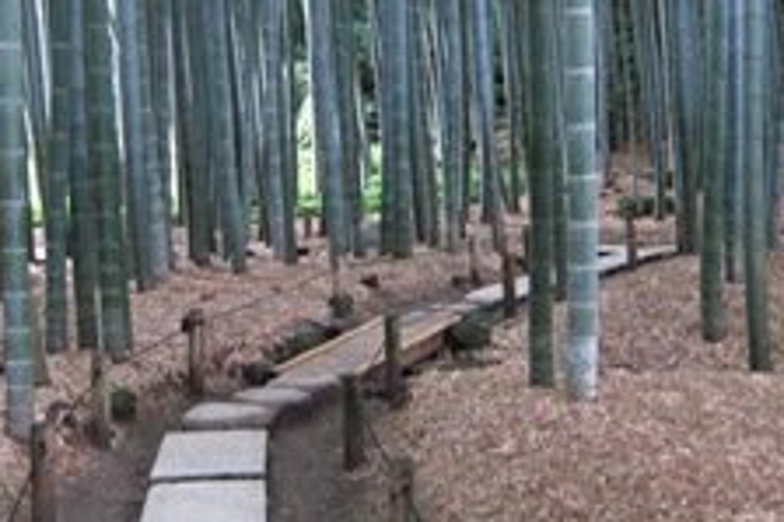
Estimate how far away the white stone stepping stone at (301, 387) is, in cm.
522.3
